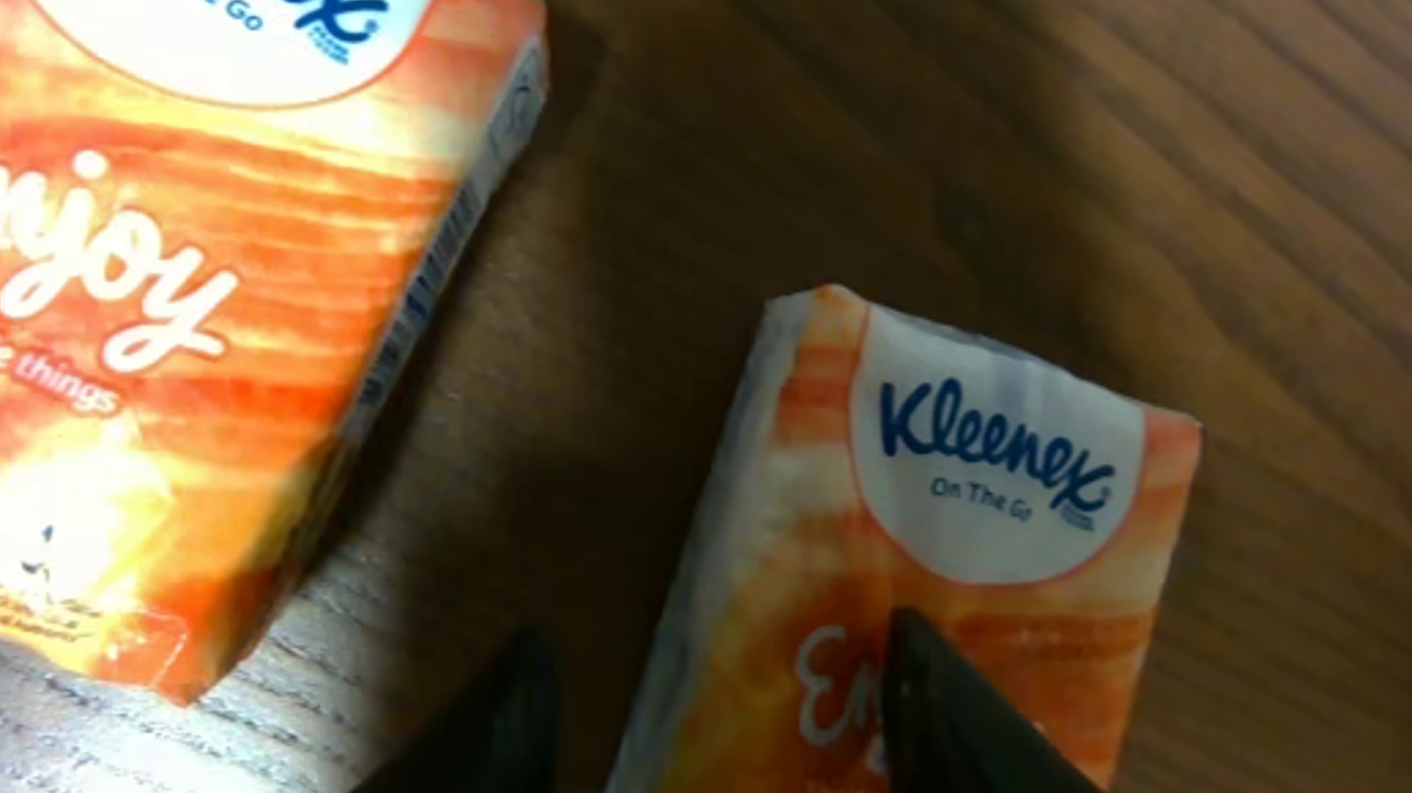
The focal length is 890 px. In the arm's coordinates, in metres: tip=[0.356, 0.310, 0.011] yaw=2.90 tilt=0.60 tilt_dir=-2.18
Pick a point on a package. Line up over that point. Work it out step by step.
Package: at (192, 88)
Where the gripper would land: (701, 696)
Error right in the picture: about -0.049 m
Error up in the picture: about 0.057 m
Picture right, in the arm's axes = (cos(yaw), sin(yaw)) = (cos(2.90), sin(2.90)) = (-0.971, 0.239)
Picture up, in the arm's axes = (-sin(yaw), cos(yaw)) = (-0.239, -0.971)
Move = error right * picture right + error up * picture up = -0.049 * (-0.971, 0.239) + 0.057 * (-0.239, -0.971) = (0.034, -0.067) m
Goal = tip + move = (0.356, 0.310) + (0.034, -0.067) = (0.390, 0.243) m
Length of the move = sqrt(0.034^2 + (-0.067)^2) = 0.075 m
Lined up before moving (within 0.02 m)? 0.075 >= 0.02, so no
